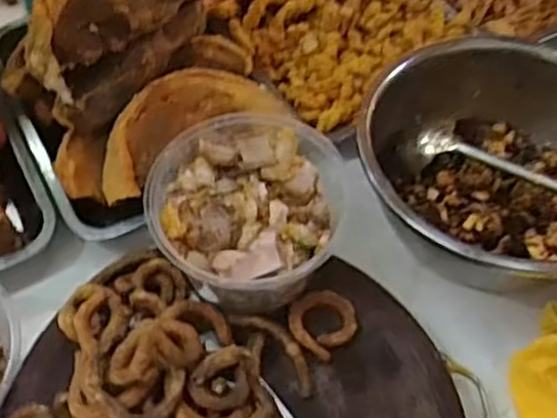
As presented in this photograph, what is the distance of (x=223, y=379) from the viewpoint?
1.743ft

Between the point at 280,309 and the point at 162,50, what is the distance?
12.28 inches

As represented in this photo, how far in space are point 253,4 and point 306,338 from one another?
0.414m

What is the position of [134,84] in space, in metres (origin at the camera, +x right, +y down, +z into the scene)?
(-0.153, -0.132, 0.728)

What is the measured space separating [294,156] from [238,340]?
16.6 cm

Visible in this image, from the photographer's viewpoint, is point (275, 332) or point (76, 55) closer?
point (275, 332)

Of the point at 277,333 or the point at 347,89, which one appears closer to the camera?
the point at 277,333

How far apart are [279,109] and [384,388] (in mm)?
296

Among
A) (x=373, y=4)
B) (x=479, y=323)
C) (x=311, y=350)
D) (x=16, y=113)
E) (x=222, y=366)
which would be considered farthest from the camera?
(x=373, y=4)

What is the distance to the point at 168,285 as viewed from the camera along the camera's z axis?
62.8 cm

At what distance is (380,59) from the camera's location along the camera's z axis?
800 mm

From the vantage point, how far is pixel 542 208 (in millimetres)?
696

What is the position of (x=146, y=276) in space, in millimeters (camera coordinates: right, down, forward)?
(-119, 60, 624)

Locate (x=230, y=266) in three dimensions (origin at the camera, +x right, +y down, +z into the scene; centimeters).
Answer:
(-3.9, 4.6, 55.9)

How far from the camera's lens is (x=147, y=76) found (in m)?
0.736

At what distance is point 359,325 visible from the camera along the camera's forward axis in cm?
61.7

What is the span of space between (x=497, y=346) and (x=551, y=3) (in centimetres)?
47.1

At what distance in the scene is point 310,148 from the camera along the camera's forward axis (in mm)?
614

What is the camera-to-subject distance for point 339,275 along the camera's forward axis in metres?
0.638

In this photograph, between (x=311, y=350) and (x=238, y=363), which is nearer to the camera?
(x=238, y=363)

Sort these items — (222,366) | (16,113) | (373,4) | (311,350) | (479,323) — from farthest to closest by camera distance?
1. (373,4)
2. (16,113)
3. (479,323)
4. (311,350)
5. (222,366)

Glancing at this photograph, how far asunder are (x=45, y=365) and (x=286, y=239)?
23.4cm

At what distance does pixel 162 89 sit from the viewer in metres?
0.691
